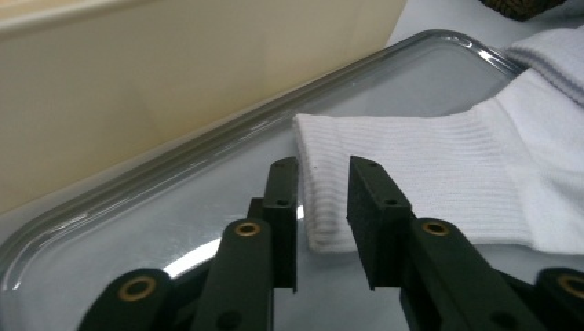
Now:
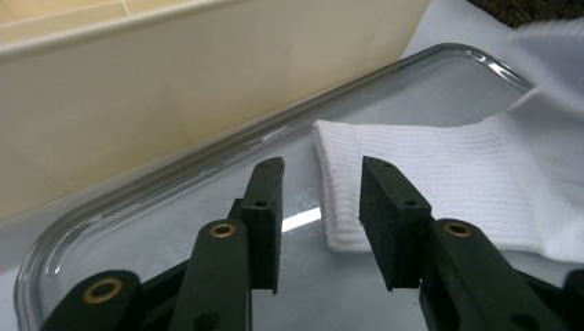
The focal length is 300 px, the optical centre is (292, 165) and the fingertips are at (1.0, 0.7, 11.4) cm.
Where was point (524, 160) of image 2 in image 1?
[513, 149]
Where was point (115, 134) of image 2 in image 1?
[75, 136]
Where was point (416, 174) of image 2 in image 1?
[402, 168]
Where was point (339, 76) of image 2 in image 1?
[320, 67]
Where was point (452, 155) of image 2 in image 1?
[439, 146]
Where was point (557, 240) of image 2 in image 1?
[546, 232]
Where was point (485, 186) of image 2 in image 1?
[473, 179]
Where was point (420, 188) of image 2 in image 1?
[404, 184]
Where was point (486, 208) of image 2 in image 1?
[475, 202]
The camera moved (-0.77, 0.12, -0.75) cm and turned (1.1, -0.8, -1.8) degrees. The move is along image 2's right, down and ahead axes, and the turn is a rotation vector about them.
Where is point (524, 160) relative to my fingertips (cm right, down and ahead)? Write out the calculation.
Same point in image 1: (513, 149)
Lens distortion: small
Corrected for the turn = (513, 149) rotated by (-1.1, 0.8, 1.8) degrees = (520, 162)
Shift in x = 520 - 524 = -4 px, too small to triangulate
Depth ≈ 15.6 cm
Right of the camera = (x - centre x) × depth / focal length = (524 - 292) × 15.6 / 300 = 12.1 cm
Down from the camera = (y - centre y) × depth / focal length = (160 - 165) × 15.6 / 300 = -0.3 cm
Offset = (right, down, depth) - fingertips = (12.1, -0.3, 15.6) - (1.0, 0.7, 11.4) = (11.1, -1.0, 4.2) cm
Between the fingers? no
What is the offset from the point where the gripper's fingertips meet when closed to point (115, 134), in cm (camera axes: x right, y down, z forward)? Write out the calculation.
Same point in image 1: (75, 136)
Lens distortion: small
Corrected for the turn = (75, 136) rotated by (-1.1, 0.8, 1.8) degrees = (83, 135)
Shift in x = 83 - 115 = -32 px
Pixels from centre = 83 - 292 = -209 px
Depth = (focal length × move right - pixels from centre × move ahead) / shift = (300 × (-0.77) - (-209) × (-0.75)) / (-32) = (-231 - 156.75) / (-32) = -387.75 / (-32) = 12.1 cm
Right of the camera = (x - centre x) × depth / focal length = (115 - 292) × 12.1 / 300 = -7.1 cm
Down from the camera = (y - centre y) × depth / focal length = (134 - 165) × 12.1 / 300 = -1.3 cm
Offset = (right, down, depth) - fingertips = (-7.1, -1.3, 12.1) - (1.0, 0.7, 11.4) = (-8.1, -2.0, 0.7) cm
Between the fingers? no
